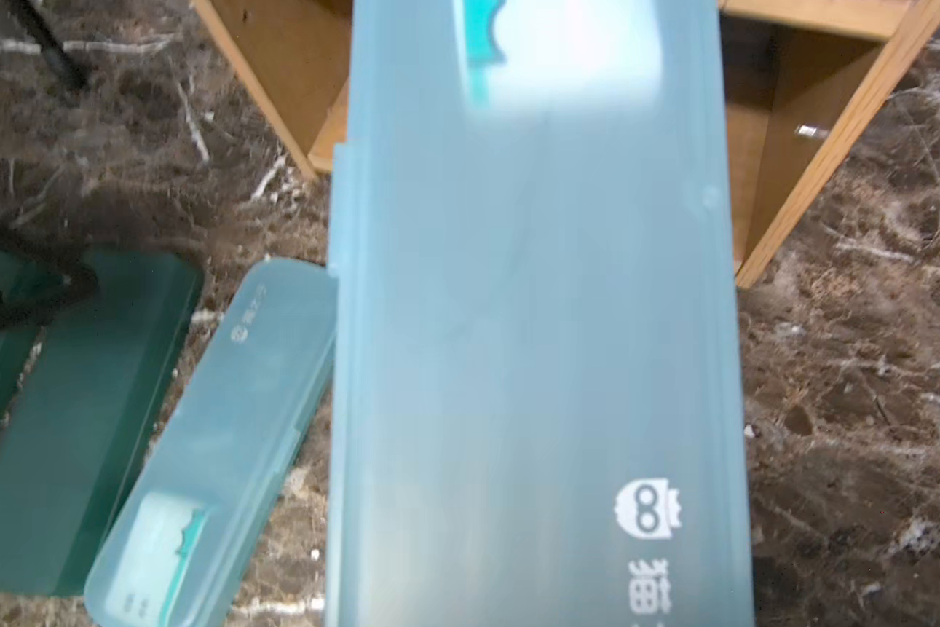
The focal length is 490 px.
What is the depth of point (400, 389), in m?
0.086
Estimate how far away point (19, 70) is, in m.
0.414
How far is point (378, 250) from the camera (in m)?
0.092
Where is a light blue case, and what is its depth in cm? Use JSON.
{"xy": [179, 548], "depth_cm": 26.4}
